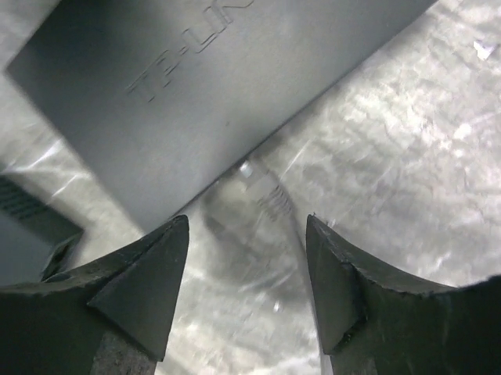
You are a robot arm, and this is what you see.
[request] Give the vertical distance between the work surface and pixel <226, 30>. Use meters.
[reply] 0.025 meters
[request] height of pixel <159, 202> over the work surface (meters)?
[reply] 0.023 meters
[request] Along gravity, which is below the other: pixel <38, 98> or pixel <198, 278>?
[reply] Pixel <198, 278>
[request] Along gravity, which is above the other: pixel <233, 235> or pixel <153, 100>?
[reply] Pixel <153, 100>
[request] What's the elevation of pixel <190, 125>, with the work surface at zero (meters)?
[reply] 0.025 meters
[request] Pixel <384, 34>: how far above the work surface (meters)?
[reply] 0.025 meters
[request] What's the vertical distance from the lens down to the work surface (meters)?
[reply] 0.152 meters
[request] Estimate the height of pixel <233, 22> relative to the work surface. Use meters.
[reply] 0.025 meters
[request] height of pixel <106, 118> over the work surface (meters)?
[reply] 0.025 meters
